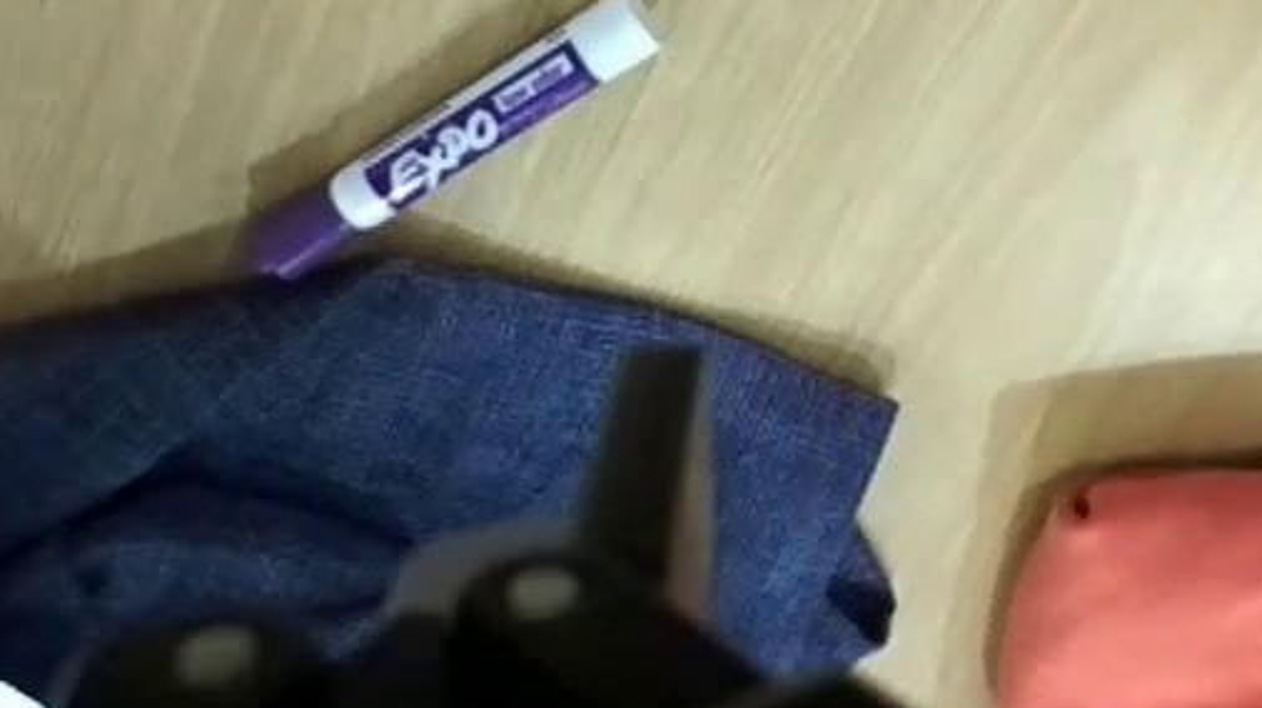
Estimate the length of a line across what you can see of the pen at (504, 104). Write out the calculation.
True size: about 11.5 cm
Endpoints: (253, 260), (643, 19)
Apparent size = sqrt((643 - 253)^2 + (260 - 19)^2) = 458 px
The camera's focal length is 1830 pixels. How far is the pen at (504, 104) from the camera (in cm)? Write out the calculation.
Depth = focal length * true size / apparent size = 1830 * 11.5 / 458 = 45.9 cm
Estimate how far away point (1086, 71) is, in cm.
49.9
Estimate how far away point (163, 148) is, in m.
0.454
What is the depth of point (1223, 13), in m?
0.497
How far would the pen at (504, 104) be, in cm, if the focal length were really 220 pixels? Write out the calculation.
Depth = focal length * true size / apparent size = 220 * 11.5 / 458 = 5.5 cm
